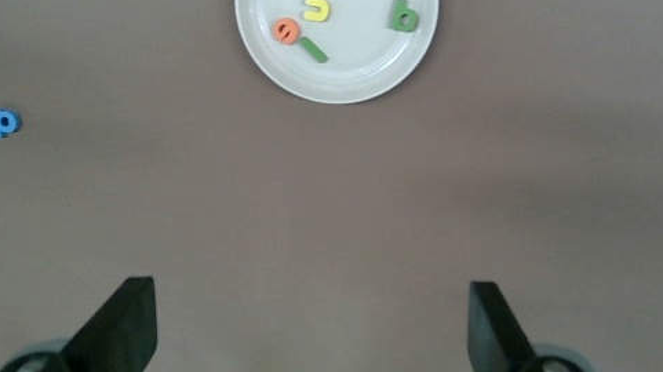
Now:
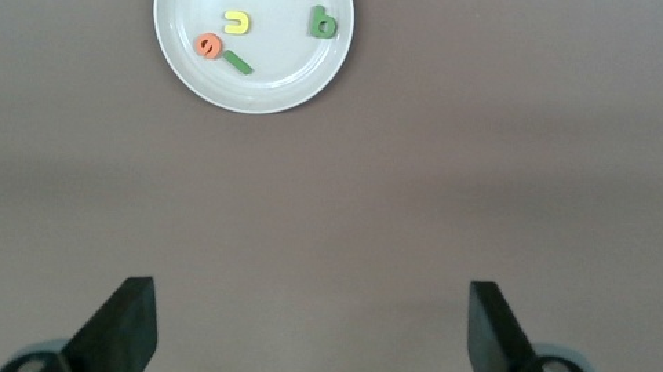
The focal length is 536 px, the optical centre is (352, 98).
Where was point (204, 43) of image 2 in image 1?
[282, 28]
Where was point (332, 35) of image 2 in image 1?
[413, 29]
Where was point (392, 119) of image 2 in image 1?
[465, 119]
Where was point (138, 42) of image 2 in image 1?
[216, 21]
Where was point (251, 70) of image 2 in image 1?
[326, 59]
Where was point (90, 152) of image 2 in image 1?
[160, 127]
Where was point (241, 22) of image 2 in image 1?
[321, 9]
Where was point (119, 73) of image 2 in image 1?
[195, 51]
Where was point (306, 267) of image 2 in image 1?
[363, 261]
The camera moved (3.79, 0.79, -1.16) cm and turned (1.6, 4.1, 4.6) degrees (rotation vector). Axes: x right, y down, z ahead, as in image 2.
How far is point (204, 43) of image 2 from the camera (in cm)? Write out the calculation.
Match in image 1: (282, 28)
Lens distortion: small
With the camera's turn undone = (282, 28) rotated by (-1.6, -4.1, -4.6) degrees = (238, 50)
Disparity in x = 238 − 204 = 34 px
Pixels from centre = 238 − 352 = -114 px
Depth = (focal length × move right − pixels from centre × move ahead) ÷ disparity = (536 × 3.79 − (-114) × (-1.16)) ÷ 34 = (2031.44 − 132.24) ÷ 34 = 1899.2 ÷ 34 = 55.9 cm
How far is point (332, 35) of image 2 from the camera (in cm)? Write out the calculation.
Match in image 1: (413, 29)
Lens distortion: small
With the camera's turn undone = (413, 29) rotated by (-1.6, -4.1, -4.6) degrees = (369, 41)
Disparity in x = 369 − 332 = 37 px
Pixels from centre = 369 − 352 = 17 px
Depth = (focal length × move right − pixels from centre × move ahead) ÷ disparity = (536 × 3.79 − 17 × (-1.16)) ÷ 37 = (2031.44 − (-19.72)) ÷ 37 = 2051.16 ÷ 37 = 55.4 cm
